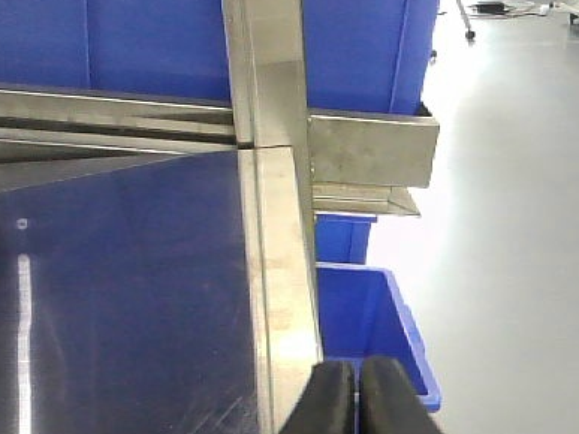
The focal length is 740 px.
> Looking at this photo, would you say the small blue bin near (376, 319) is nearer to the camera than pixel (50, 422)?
No.
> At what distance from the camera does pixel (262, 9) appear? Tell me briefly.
The camera depth at pixel (262, 9) is 61.7 cm.
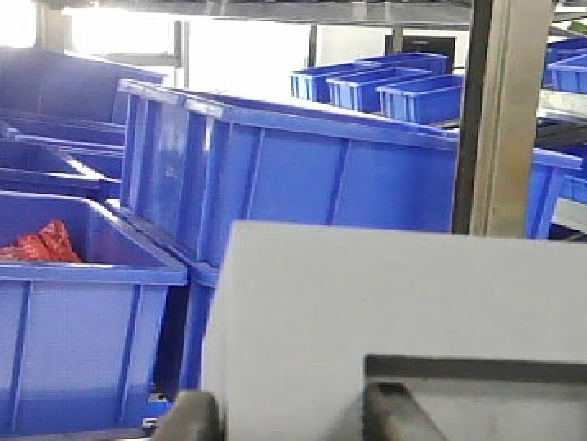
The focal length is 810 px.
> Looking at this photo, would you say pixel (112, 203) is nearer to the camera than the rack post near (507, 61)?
No.
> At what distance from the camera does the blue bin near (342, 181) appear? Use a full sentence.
The camera depth at the blue bin near (342, 181) is 83.9 cm.
